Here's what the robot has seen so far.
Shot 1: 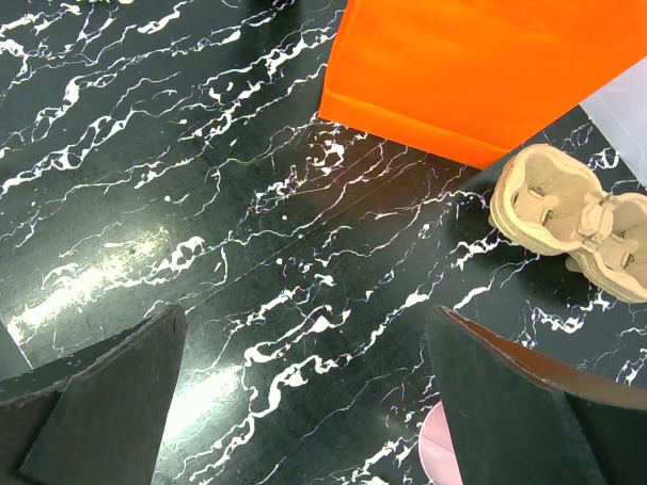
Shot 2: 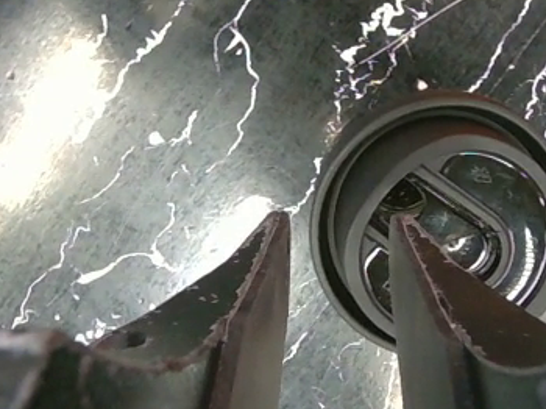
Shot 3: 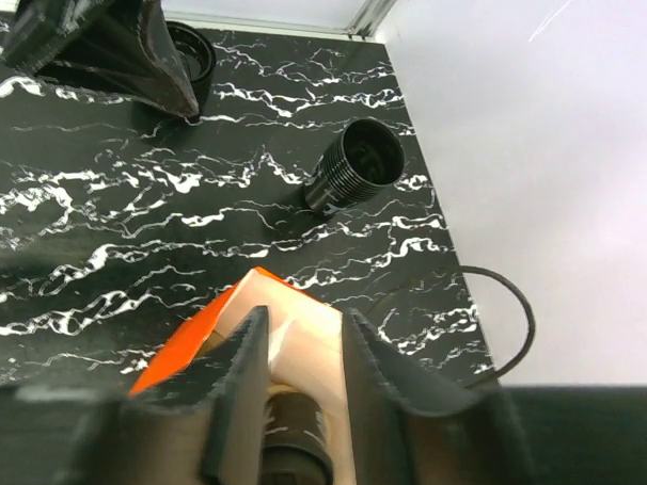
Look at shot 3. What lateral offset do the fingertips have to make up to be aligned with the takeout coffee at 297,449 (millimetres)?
Left 9 mm
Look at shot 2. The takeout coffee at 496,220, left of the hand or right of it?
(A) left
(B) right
(B)
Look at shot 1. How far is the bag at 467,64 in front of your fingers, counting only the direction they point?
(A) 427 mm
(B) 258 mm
(B)
